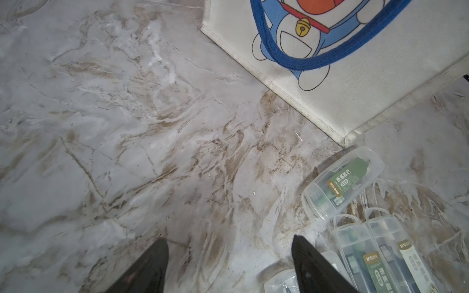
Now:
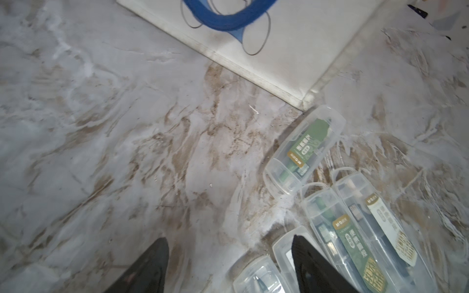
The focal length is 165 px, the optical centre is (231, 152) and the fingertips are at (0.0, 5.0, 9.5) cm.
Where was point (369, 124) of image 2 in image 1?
[407, 174]
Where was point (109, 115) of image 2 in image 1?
[182, 116]
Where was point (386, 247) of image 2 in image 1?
out of view
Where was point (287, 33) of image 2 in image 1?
[344, 80]
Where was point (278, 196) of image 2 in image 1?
[312, 218]
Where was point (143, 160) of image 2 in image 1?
[202, 158]
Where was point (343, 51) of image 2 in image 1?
[394, 104]
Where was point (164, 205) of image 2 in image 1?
[213, 199]
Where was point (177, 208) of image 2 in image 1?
[224, 205]
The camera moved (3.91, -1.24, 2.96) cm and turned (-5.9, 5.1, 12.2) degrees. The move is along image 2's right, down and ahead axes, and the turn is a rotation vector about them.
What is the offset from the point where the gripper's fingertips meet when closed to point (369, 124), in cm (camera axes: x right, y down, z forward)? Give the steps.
In image 1: (407, 174)
Lens distortion: small
Corrected for the turn = (407, 174) rotated by (5.9, -5.1, -12.2) degrees = (378, 123)
Disparity in x = 378 - 369 = 9 px, too small to triangulate
Estimated depth ~ 24.3 cm
Right of the camera ~ 20.3 cm
Down from the camera ~ -3.9 cm
From the fingertips = (right, down, depth) - fingertips = (20.3, -3.9, 24.3) - (0.0, 5.0, 9.5) = (20.3, -8.9, 14.8) cm
Is that point where the fingertips would close? no
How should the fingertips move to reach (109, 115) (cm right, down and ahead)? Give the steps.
In image 1: (182, 116)
Lens distortion: small
Corrected for the turn = (182, 116) rotated by (5.9, -5.1, -12.2) degrees = (155, 110)
Disparity in x = 155 - 109 = 46 px
Pixels from centre = 155 - 231 = -76 px
Depth = (focal length * move right - pixels from centre * move ahead) / disparity = (165 * 3.91 - (-76) * 2.96) / 46 = (645.15 - (-224.96)) / 46 = 870.11 / 46 = 18.9 cm
Right of the camera ~ -14.0 cm
Down from the camera ~ -4.0 cm
From the fingertips = (right, down, depth) - fingertips = (-14.0, -4.0, 18.9) - (0.0, 5.0, 9.5) = (-14.0, -9.0, 9.4) cm
Is that point where the fingertips would close? no
